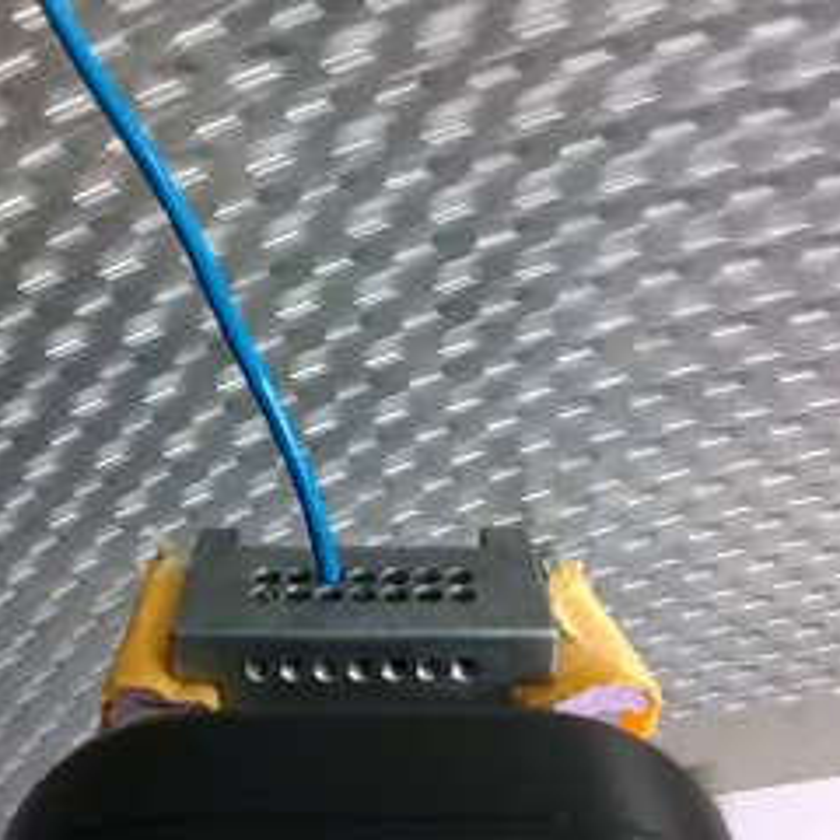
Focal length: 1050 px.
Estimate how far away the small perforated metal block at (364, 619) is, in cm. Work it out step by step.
Actual size ≈ 4.0 cm
Endpoints: (180, 619), (551, 619)
Size in the image = 551 - 180 = 371 px
Distance = focal length × actual size / size in the image = 1050 × 4.0 / 371 = 11.3 cm
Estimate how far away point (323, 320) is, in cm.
27.1
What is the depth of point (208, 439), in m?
0.30
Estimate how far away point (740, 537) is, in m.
0.34
